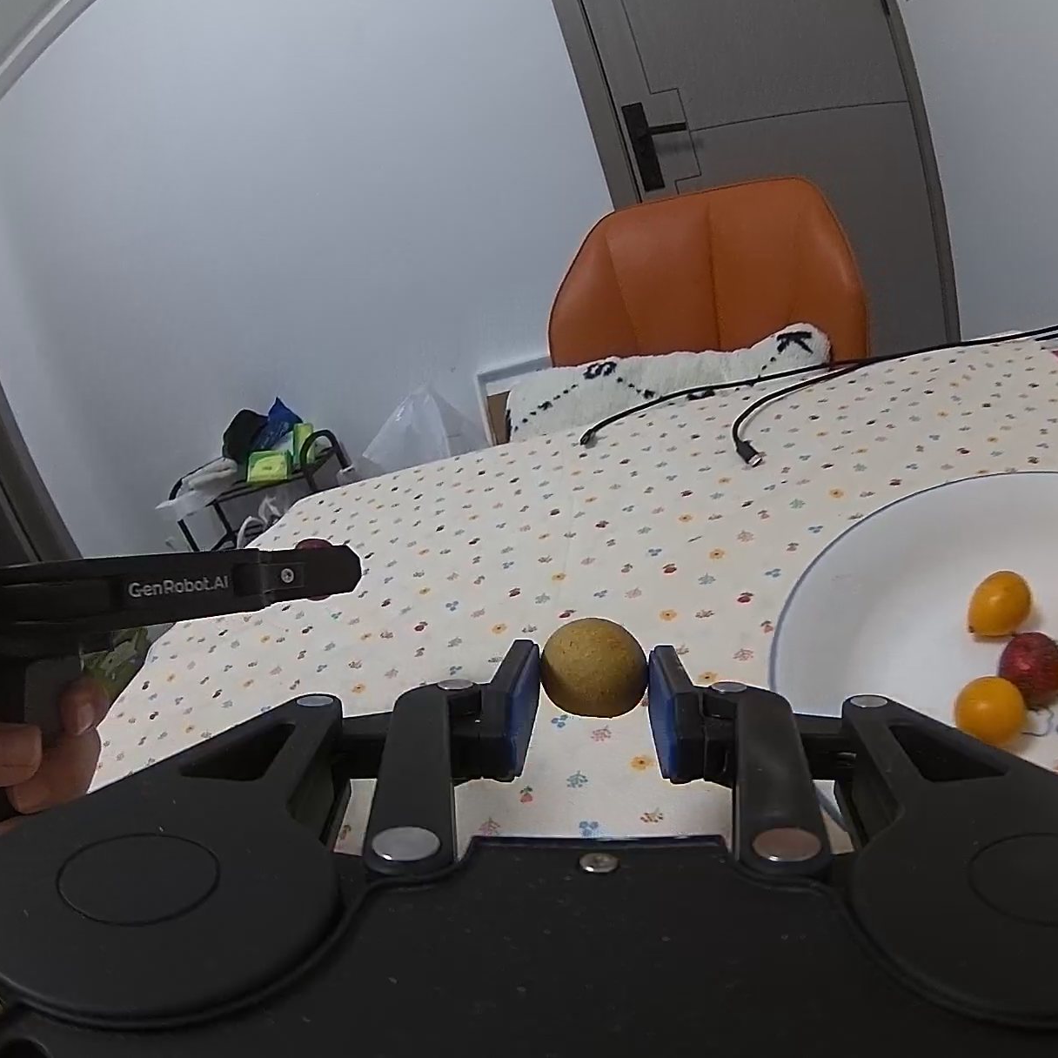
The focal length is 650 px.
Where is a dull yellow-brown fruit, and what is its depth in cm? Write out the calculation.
Pixel: (591, 659)
Endpoints: (593, 618), (593, 715)
Size in pixels = 715 - 618 = 97 px
Actual size ≈ 2.1 cm
Distance = focal length * actual size / size in pixels = 650 * 2.1 / 97 = 14.1 cm
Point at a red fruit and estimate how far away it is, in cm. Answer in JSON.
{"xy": [1031, 659], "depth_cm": 17.8}
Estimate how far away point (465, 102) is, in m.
1.452
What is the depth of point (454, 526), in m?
0.452
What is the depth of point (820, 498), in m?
0.349
